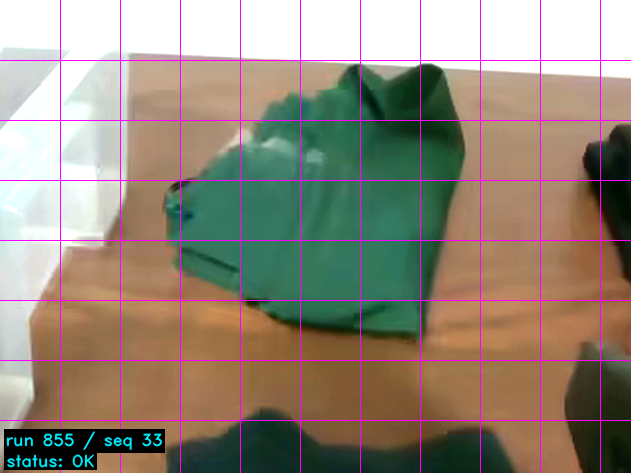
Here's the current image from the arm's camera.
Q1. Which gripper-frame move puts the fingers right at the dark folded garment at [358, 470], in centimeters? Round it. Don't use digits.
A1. Four centimetres right, fifteen centimetres down and eleven centimetres forward.

